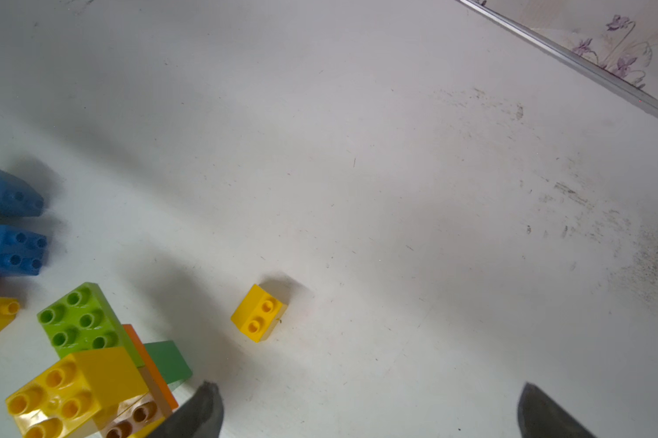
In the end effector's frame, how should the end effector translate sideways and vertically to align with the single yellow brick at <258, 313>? left: 8.2cm / down: 6.4cm
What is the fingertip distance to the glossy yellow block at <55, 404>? 15.7cm
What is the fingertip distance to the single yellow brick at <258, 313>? 15.4cm
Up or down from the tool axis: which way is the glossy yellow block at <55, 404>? down
